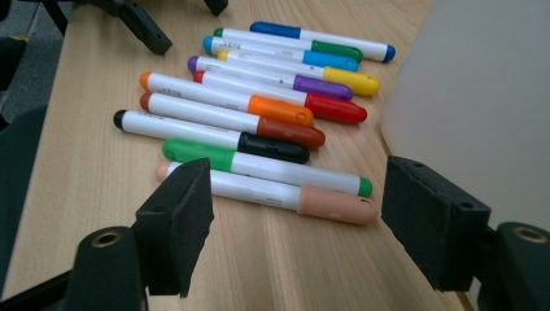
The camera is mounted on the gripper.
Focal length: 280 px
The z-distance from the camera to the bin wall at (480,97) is 11.7 cm.
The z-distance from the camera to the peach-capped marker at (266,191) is 16.6 cm.
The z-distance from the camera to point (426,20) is 14.3 cm.
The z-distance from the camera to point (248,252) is 16.0 cm.
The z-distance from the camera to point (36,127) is 27.8 cm.
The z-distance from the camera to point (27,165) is 25.1 cm.
